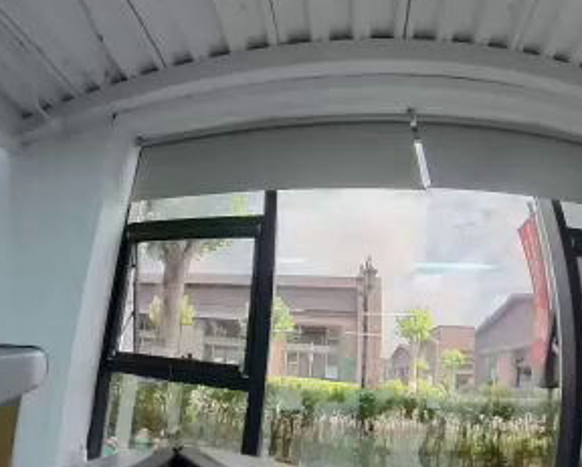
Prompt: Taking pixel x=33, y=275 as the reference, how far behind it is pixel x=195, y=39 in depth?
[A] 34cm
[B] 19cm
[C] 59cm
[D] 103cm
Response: [A]

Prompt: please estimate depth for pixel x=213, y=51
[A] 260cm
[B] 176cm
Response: [B]

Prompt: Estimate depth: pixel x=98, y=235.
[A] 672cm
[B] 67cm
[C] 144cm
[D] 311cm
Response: [C]

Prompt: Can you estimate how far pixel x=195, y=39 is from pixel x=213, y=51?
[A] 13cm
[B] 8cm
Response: [A]

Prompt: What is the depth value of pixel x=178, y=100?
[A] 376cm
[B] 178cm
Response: [B]

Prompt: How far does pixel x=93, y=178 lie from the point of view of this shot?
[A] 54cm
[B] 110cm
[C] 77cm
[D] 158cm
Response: [D]

